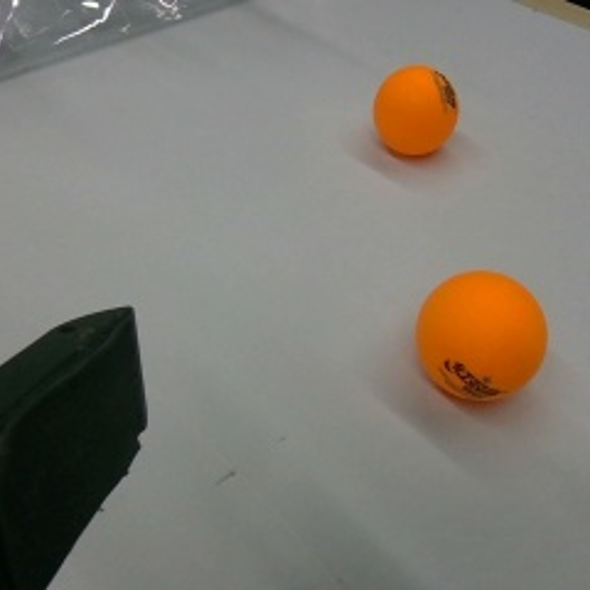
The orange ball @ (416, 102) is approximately 0.038 metres in width.
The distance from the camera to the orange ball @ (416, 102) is 0.234 metres.
